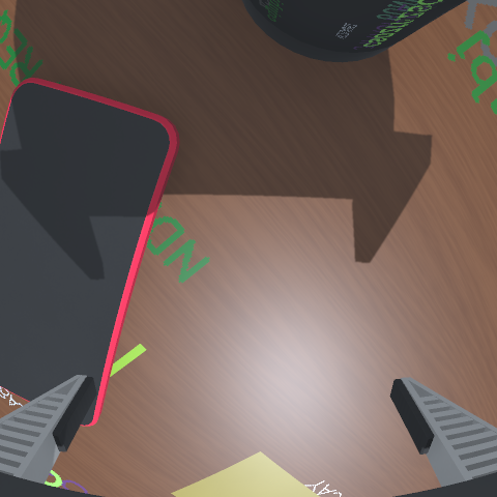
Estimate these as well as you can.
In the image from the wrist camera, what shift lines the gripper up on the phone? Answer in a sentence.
To point right at the phone, I need to shift 64 mm to the left and 39 mm up.
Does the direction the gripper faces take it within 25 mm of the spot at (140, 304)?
no
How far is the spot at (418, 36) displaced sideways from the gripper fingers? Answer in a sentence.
Compared with the fingertips, the spot at (418, 36) sits off to the side by 62 mm to the right.
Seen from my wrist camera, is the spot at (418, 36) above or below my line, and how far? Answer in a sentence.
According to the wrist camera, the spot at (418, 36) sits relative to the claw's center line at 111 mm up.
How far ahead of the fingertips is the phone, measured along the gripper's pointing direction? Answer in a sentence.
The forward distance from the fingertips along the gripper's axis to the phone is 33 mm.
